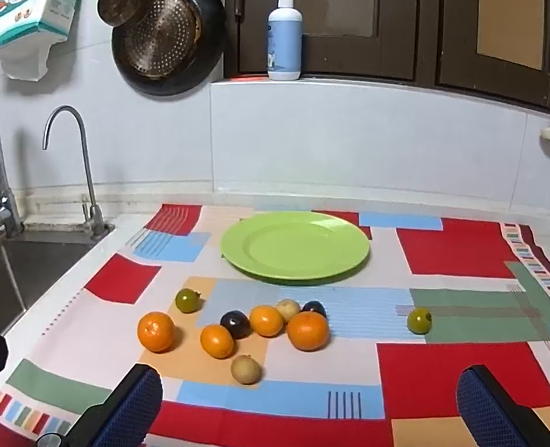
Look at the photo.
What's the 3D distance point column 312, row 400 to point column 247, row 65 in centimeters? 59 centimetres
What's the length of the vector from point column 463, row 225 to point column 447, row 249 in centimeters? 10 centimetres
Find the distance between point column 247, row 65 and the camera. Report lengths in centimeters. 65 centimetres
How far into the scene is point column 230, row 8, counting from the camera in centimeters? 60 centimetres
